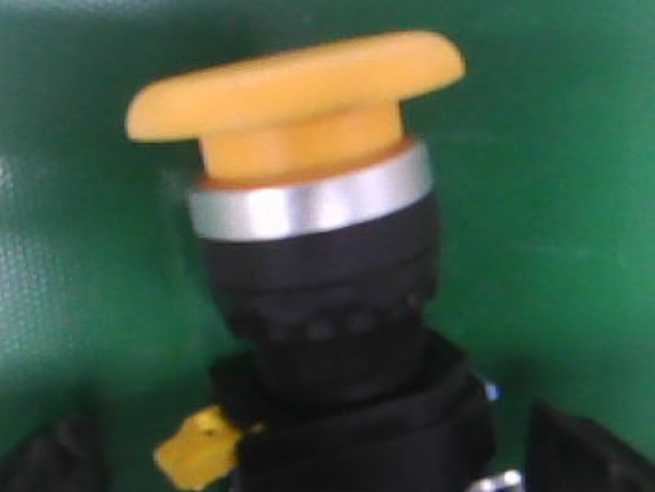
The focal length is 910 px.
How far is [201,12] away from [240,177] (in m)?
0.027

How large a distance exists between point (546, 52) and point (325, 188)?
0.045 metres

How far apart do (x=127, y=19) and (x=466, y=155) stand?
4.7 centimetres

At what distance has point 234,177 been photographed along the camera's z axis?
95 mm

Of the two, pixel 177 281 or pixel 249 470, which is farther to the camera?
pixel 177 281

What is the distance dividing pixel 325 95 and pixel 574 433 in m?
0.048

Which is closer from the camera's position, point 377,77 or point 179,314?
point 377,77

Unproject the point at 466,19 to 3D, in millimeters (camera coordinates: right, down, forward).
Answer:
(18, -29, 118)

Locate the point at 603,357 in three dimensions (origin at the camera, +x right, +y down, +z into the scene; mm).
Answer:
(40, 16, 131)

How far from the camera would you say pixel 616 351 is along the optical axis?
0.429 feet

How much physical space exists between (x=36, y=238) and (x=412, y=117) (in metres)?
0.051

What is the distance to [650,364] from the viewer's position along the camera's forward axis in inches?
5.15

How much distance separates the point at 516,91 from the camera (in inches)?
4.76

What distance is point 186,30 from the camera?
0.363 ft

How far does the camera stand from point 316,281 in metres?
0.094

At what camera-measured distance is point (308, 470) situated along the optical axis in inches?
3.95

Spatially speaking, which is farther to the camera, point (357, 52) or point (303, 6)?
point (303, 6)

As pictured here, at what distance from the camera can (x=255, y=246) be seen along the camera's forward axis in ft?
0.309

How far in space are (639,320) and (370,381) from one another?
0.049 m

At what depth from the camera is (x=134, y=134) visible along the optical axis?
3.63 inches

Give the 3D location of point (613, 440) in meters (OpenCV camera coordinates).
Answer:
(0.032, 0.022, 0.101)
